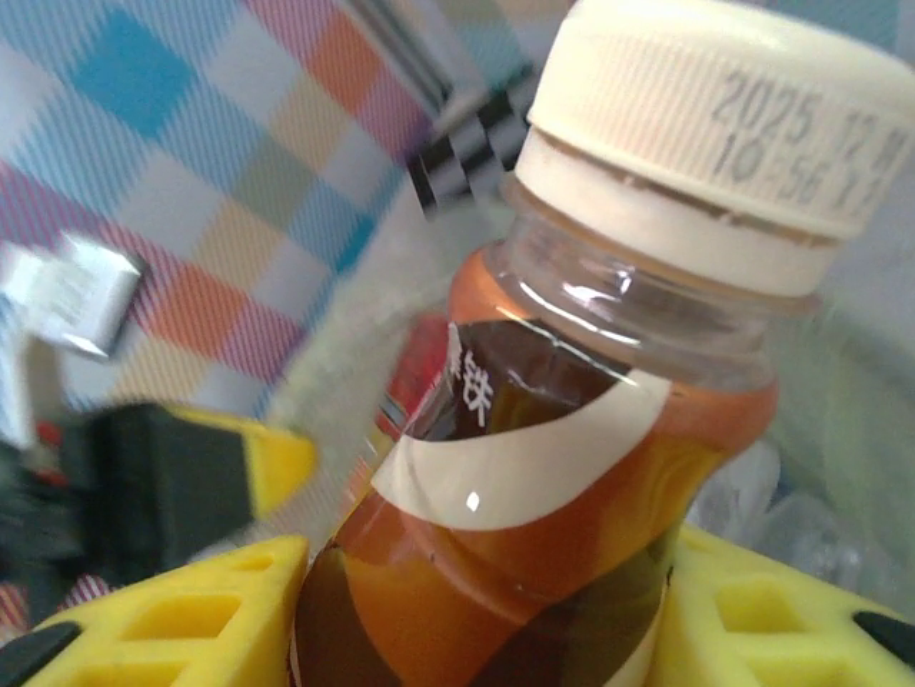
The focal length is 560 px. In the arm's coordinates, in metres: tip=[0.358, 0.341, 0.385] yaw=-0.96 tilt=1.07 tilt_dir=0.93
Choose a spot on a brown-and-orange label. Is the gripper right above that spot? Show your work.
Brown-and-orange label: pixel (529, 488)
Where the gripper would land: (459, 557)
Offset right in the picture ≈ 0.026 m
Offset up in the picture ≈ 0.002 m
Picture right, in the arm's axes = (cos(yaw), sin(yaw)) = (cos(-0.96), sin(-0.96)) = (0.574, -0.819)
Picture up, in the arm's axes = (-sin(yaw), cos(yaw)) = (0.819, 0.574)
Move = offset right × picture right + offset up × picture up = 0.026 × (0.574, -0.819) + 0.002 × (0.819, 0.574) = (0.017, -0.020) m
Target = tip + move = (0.358, 0.341) + (0.017, -0.020) = (0.375, 0.321) m
Length of the move = √(0.017² + (-0.020)²) = 0.026 m
Lined up (within 0.02 m)? 0.026 ≥ 0.02, so no
